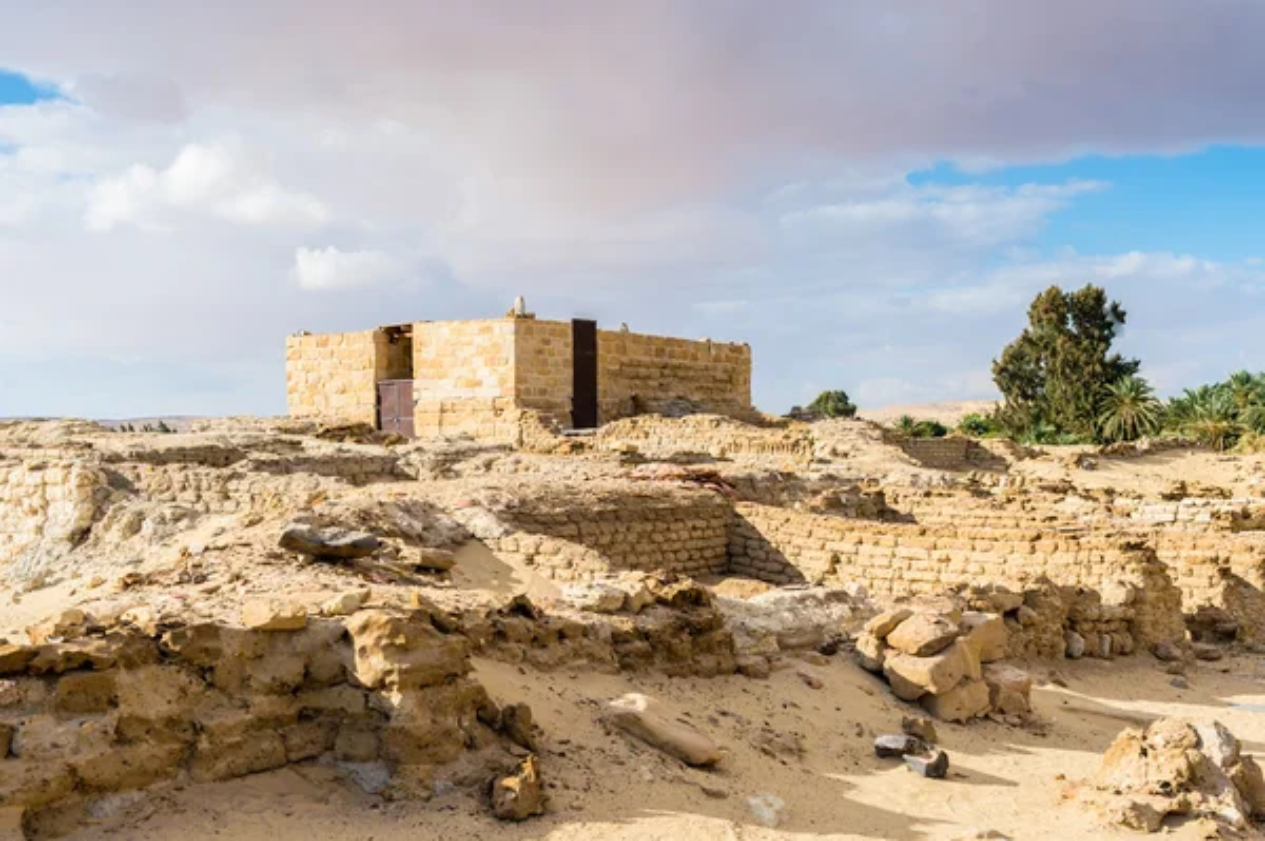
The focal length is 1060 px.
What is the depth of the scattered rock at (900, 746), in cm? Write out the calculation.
Opposite edges: (873, 745), (928, 745)
Real size ≈ 30.5 cm
Size in the image = 928 - 873 = 55 px
Depth = focal length × real size / size in the image = 1060 × 30.5 / 55 = 587.8 cm
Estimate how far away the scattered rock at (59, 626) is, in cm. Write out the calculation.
Opposite edges: (29, 640), (89, 616)
Real size ≈ 26.7 cm
Size in the image = √((89 - 29)² + (640 - 616)²) = 65 px
Depth = focal length × real size / size in the image = 1060 × 26.7 / 65 = 435.4 cm
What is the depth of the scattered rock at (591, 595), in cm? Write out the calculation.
Opposite edges: (562, 593), (627, 598)
Real size ≈ 38.4 cm
Size in the image = √((627 - 562)² + (598 - 593)²) = 65 px
Depth = focal length × real size / size in the image = 1060 × 38.4 / 65 = 626.2 cm
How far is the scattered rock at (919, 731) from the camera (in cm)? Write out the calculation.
Opposite edges: (900, 722), (936, 733)
Real size ≈ 21.8 cm
Size in the image = √((936 - 900)² + (733 - 722)²) = 38 px
Depth = focal length × real size / size in the image = 1060 × 21.8 / 38 = 608.1 cm
